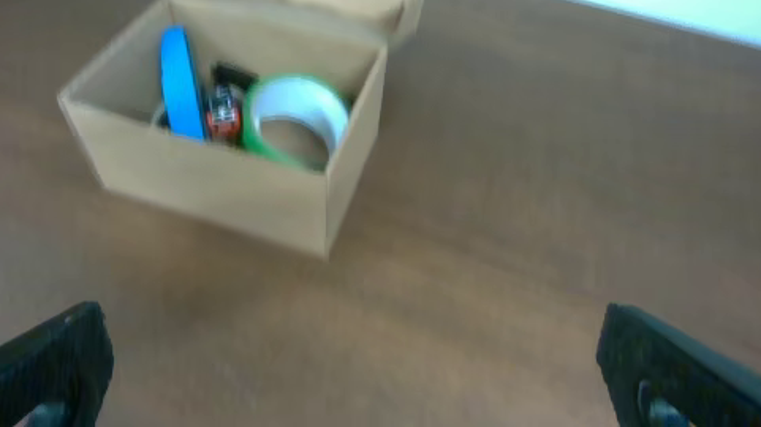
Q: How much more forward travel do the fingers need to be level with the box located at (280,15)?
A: 37.3 cm
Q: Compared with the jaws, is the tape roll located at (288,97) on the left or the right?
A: left
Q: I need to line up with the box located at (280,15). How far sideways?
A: left: 7.0 cm
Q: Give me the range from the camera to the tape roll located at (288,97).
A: 42.4 cm
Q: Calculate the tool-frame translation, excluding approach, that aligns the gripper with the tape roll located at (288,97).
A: left: 6.1 cm and down: 7.2 cm
